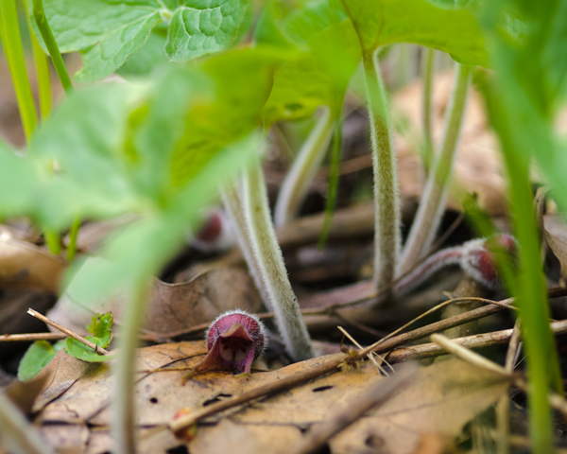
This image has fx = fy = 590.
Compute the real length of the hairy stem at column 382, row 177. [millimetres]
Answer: 108
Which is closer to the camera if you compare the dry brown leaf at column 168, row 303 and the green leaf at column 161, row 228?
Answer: green leaf
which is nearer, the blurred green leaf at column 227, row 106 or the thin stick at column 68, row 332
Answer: blurred green leaf
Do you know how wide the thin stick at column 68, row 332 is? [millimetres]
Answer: 3
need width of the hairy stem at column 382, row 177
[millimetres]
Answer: 11
